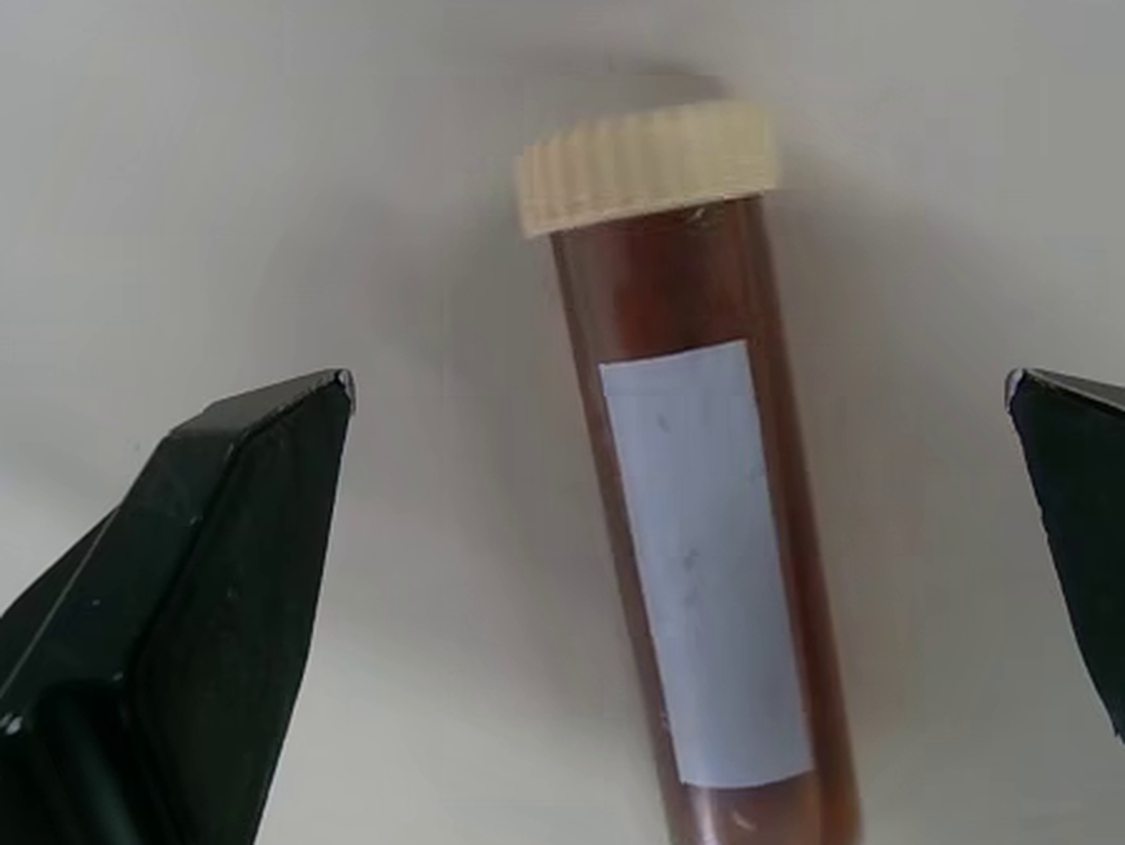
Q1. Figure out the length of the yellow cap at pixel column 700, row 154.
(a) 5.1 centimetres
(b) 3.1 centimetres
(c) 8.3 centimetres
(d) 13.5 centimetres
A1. (b) 3.1 centimetres

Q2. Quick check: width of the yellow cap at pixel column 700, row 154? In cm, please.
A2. 1.1 centimetres.

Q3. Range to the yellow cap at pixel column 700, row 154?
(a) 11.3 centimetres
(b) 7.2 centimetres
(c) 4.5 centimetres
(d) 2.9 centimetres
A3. (a) 11.3 centimetres

